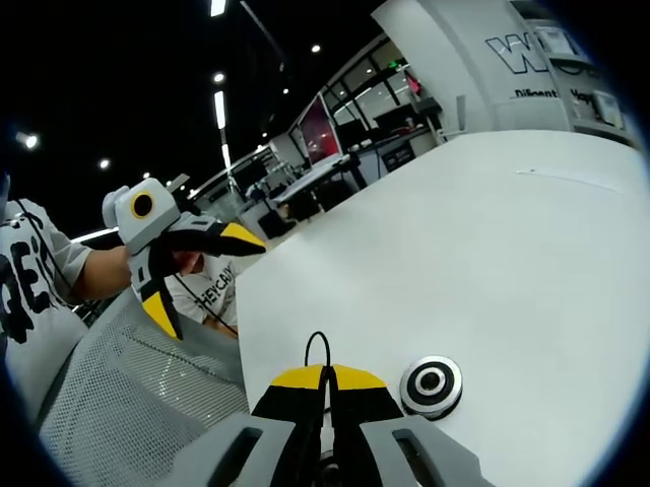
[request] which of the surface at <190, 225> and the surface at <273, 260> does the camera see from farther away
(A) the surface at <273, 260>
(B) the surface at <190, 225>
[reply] (A) the surface at <273, 260>
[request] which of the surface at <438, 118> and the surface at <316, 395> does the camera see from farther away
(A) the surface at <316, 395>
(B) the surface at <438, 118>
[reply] (B) the surface at <438, 118>
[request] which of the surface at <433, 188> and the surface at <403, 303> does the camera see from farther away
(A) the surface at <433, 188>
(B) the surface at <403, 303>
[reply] (A) the surface at <433, 188>
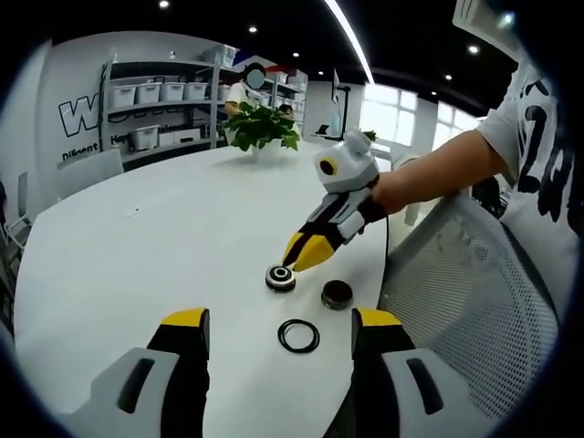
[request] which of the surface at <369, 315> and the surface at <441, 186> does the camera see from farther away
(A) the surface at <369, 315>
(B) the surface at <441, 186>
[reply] (B) the surface at <441, 186>
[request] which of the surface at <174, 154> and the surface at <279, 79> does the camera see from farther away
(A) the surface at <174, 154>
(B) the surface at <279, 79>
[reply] (B) the surface at <279, 79>
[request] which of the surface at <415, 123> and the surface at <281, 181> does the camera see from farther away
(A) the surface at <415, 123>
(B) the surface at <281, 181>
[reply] (A) the surface at <415, 123>
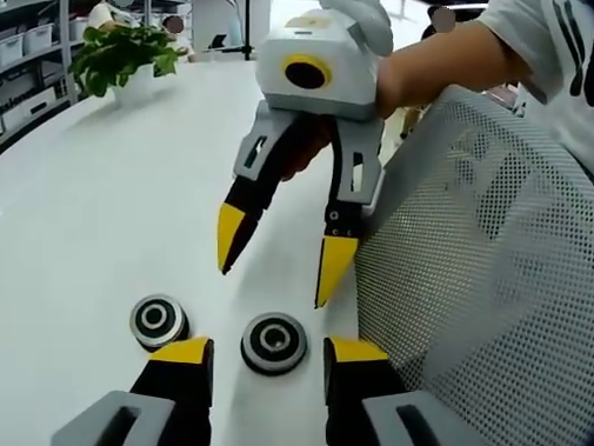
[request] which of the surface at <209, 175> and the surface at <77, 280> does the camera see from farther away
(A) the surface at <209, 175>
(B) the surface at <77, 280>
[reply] (A) the surface at <209, 175>
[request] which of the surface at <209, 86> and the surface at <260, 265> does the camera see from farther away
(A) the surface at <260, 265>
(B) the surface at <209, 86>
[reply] (B) the surface at <209, 86>
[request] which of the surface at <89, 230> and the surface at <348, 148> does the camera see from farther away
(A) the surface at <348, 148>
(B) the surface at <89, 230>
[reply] (B) the surface at <89, 230>
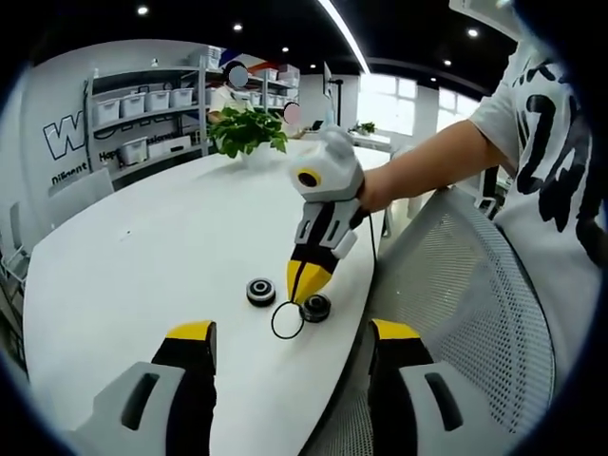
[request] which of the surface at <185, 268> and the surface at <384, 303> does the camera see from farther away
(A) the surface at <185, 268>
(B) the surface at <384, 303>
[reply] (A) the surface at <185, 268>
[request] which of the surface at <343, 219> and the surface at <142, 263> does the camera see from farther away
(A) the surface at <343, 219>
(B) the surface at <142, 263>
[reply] (B) the surface at <142, 263>
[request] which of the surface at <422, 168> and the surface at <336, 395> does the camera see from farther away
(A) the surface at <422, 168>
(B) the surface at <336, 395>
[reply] (A) the surface at <422, 168>
